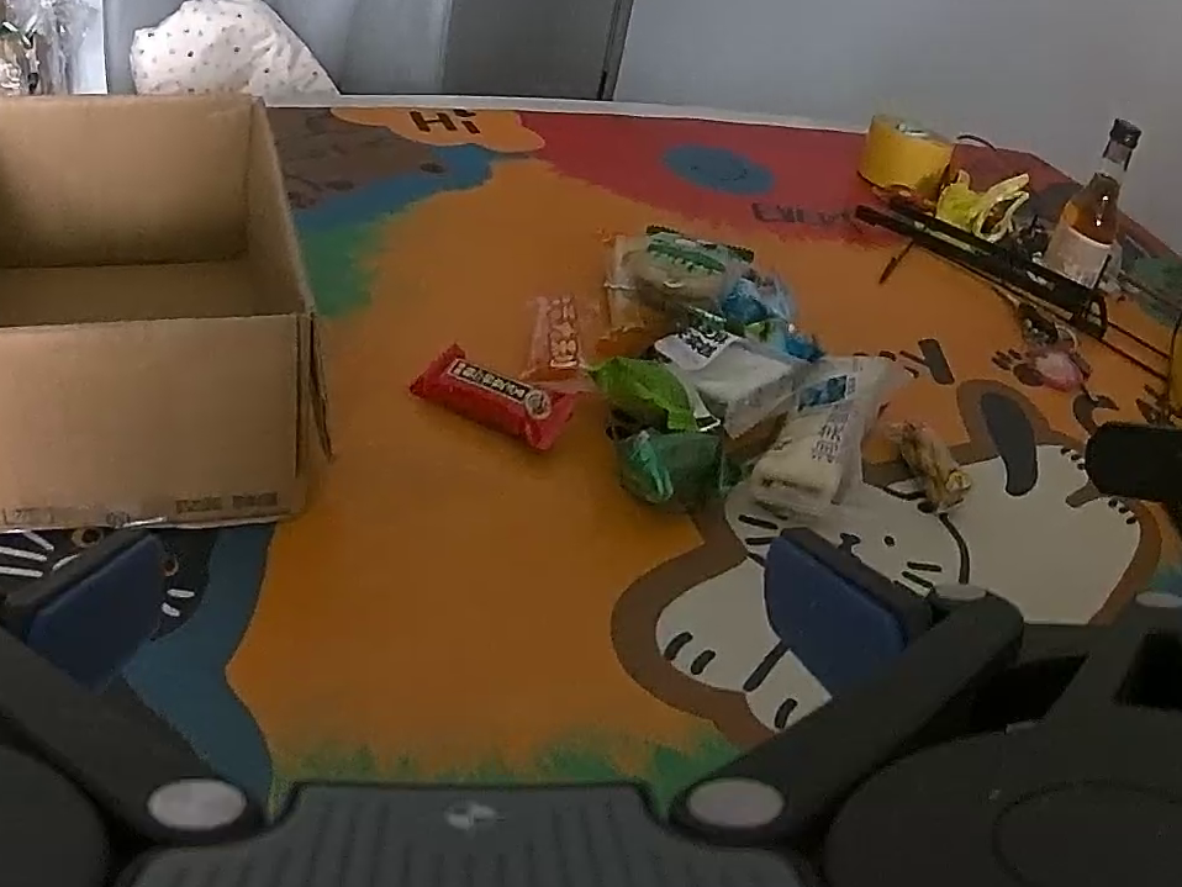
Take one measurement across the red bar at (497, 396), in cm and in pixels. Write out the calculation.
Real span ≈ 6.9 cm
Endpoints: (430, 366), (564, 426)
Apparent span = sqrt((564 - 430)^2 + (426 - 366)^2) = 147 px
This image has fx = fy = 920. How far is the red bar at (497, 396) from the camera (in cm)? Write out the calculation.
Depth = focal length * real span / apparent span = 920 * 6.9 / 147 = 43.2 cm
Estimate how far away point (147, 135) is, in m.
0.442
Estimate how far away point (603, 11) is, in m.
2.239
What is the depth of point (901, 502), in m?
0.405
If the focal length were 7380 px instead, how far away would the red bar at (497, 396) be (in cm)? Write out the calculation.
Depth = focal length * real span / apparent span = 7380 * 6.9 / 147 = 346.4 cm
